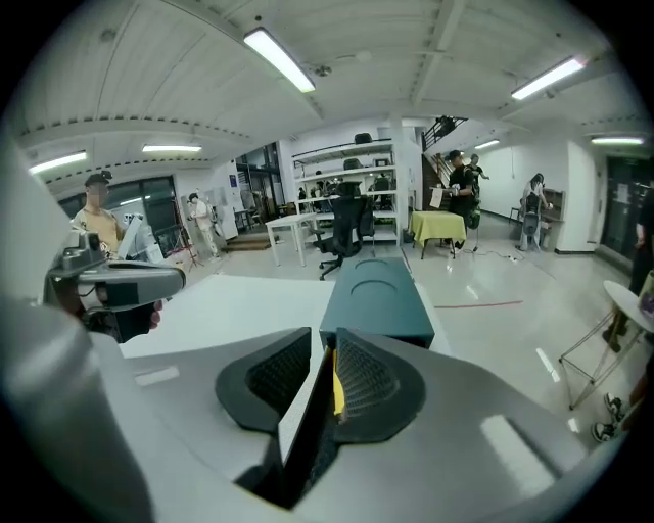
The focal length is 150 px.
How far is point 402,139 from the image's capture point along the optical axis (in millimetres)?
2425

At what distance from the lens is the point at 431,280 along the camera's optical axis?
163.4cm

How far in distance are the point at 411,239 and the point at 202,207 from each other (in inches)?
182.36

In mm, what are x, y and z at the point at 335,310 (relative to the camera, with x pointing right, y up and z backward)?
(15, -85, -227)

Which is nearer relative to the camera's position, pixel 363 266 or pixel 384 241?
pixel 363 266

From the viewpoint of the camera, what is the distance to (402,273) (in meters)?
0.295

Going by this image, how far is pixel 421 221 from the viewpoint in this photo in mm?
1942

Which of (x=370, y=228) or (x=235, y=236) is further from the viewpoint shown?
(x=235, y=236)

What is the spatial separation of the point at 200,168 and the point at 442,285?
6.259m

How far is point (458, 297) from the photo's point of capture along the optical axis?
1.275m

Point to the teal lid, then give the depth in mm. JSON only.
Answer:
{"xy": [372, 295], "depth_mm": 247}

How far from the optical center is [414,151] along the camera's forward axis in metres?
3.723

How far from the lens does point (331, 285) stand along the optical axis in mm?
419

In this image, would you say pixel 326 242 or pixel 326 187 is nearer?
pixel 326 242

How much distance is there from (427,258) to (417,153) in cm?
363.9

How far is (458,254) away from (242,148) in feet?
17.781

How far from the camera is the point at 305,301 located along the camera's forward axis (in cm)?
37.2

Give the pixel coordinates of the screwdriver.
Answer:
(335, 383)

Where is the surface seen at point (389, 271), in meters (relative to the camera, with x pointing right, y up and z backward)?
(0.135, -0.035, -0.311)
